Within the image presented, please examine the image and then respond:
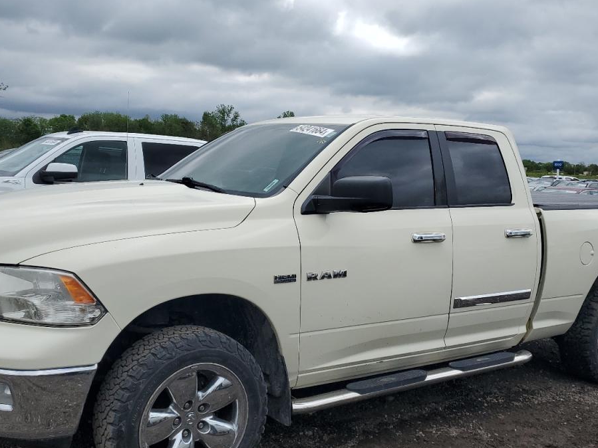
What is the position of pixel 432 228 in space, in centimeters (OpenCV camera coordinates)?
(80, 2, 384)

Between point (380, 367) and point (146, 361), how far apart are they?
150 centimetres

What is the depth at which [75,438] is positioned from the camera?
3.67m

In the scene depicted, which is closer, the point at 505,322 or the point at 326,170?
the point at 326,170

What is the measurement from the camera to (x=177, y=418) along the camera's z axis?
9.70ft

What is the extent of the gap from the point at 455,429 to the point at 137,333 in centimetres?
219

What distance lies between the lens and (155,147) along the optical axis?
7248mm

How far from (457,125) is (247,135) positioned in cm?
144

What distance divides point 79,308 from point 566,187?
24852 millimetres

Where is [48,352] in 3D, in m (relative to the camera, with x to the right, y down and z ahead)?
(-1.04, 0.53, 2.64)

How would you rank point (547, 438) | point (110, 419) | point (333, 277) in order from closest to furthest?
point (110, 419)
point (333, 277)
point (547, 438)

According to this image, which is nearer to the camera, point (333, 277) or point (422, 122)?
point (333, 277)

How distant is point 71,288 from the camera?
8.83 ft

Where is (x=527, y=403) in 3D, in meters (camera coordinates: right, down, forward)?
(1.66, 1.31, 4.69)

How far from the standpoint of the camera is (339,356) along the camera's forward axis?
11.7 feet

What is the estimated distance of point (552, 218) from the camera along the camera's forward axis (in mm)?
4538

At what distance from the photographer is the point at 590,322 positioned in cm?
490

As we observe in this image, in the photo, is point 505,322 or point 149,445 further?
point 505,322

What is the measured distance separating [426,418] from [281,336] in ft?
5.15

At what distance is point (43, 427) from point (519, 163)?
11.6 feet

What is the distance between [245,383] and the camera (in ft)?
10.2

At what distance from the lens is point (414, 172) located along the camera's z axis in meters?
3.98

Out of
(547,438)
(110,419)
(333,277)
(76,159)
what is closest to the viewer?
(110,419)
